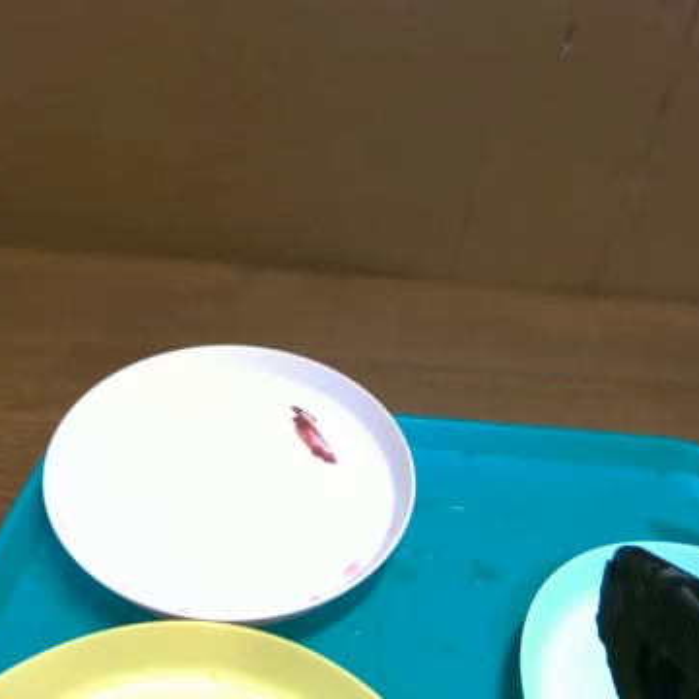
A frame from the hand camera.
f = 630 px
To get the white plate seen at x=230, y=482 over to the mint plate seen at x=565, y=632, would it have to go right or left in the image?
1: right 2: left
1
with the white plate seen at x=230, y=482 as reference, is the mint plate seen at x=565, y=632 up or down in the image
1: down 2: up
1
